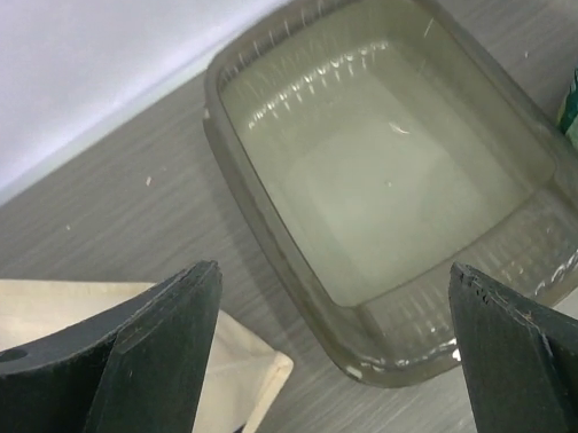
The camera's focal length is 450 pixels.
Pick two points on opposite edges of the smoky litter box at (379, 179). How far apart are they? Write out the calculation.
Physical size: about 25.4 cm
Edges: (265, 252), (519, 90)
Size in pixels = sqrt((519 - 265)^2 + (252 - 90)^2) = 301 px
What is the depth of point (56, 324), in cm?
26.6
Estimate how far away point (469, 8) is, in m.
0.52
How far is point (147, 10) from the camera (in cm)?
49.6
